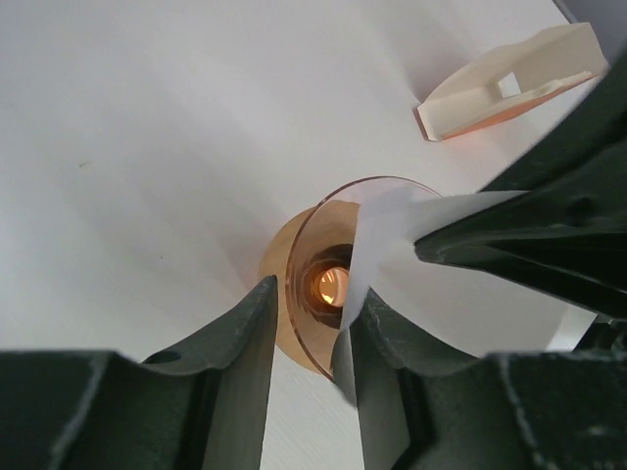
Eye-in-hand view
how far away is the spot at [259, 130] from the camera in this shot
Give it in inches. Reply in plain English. 16.1 in, roughly.
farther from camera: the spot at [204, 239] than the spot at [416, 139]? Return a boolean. False
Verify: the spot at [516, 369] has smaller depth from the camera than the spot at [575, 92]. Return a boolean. True
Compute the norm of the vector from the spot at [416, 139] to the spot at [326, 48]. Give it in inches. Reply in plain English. I'd say 6.0 in.
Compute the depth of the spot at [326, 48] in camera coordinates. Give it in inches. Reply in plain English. Looks like 17.6 in.
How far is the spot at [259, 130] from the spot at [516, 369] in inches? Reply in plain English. Around 15.9 in.
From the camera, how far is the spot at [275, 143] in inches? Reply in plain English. Its depth is about 16.2 in.
